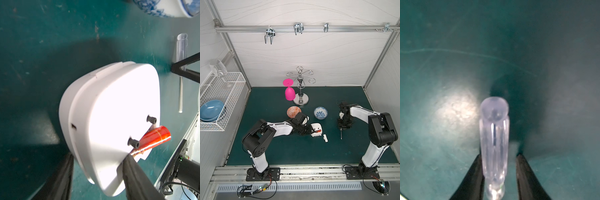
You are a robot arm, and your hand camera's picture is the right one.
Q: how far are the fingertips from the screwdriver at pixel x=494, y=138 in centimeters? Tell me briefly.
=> Distance from the claw tips to the screwdriver at pixel x=494, y=138 is estimated at 3 cm.
